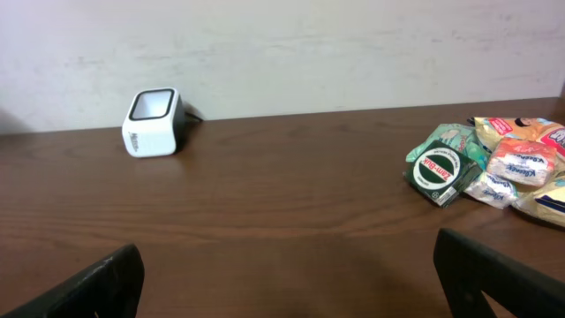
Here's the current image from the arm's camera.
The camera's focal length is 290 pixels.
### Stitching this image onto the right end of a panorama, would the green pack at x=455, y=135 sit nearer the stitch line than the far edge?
No.

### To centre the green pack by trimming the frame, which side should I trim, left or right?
Left.

